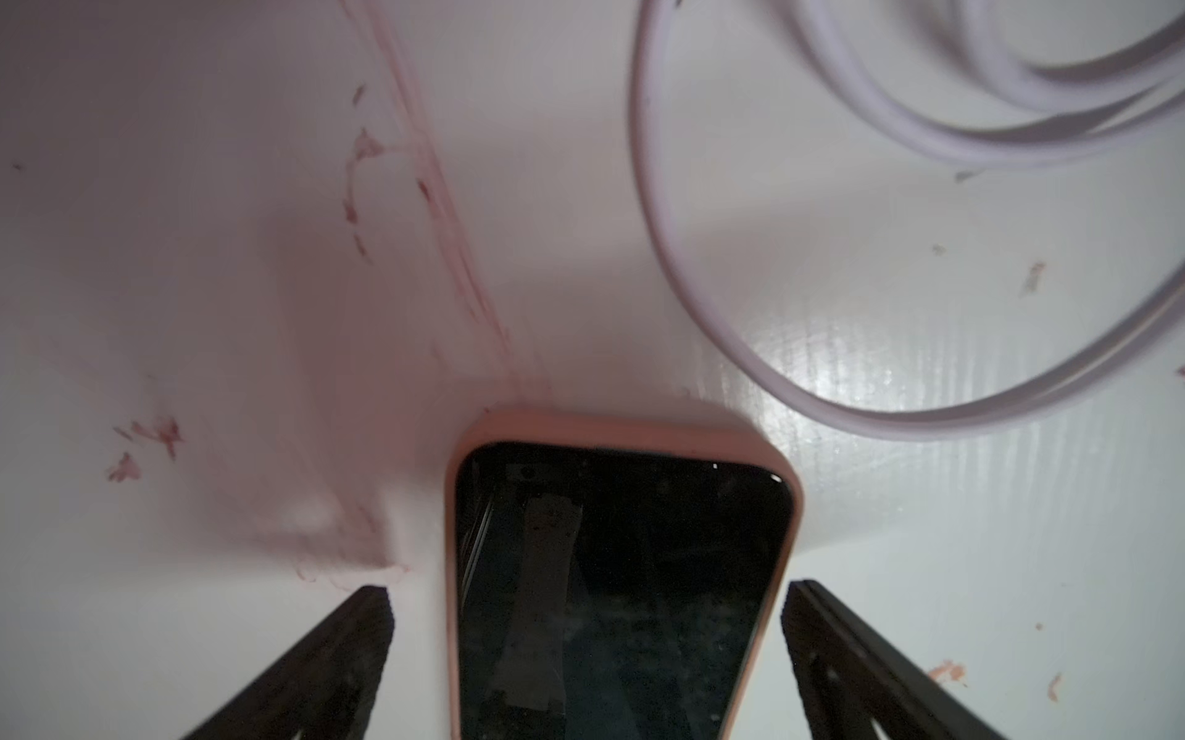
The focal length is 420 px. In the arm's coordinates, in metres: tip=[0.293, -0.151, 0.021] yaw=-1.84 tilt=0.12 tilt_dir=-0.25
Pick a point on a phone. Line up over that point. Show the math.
Phone: at (618, 576)
Going straight down, the gripper lands at: (589, 597)
Error right in the picture: about 0.007 m
Error up in the picture: about 0.006 m
Picture right, in the arm's axes = (cos(yaw), sin(yaw)) = (cos(-1.84), sin(-1.84)) = (-0.266, -0.964)
Picture up, in the arm's axes = (-sin(yaw), cos(yaw)) = (0.964, -0.266)
Move = error right * picture right + error up * picture up = 0.007 * (-0.266, -0.964) + 0.006 * (0.964, -0.266) = (0.004, -0.008) m
Target = tip + move = (0.293, -0.151) + (0.004, -0.008) = (0.297, -0.159) m
Length of the move = sqrt(0.004^2 + (-0.008)^2) = 0.009 m
Lined up to begin with (within 0.02 m)? 0.009 < 0.02, so yes
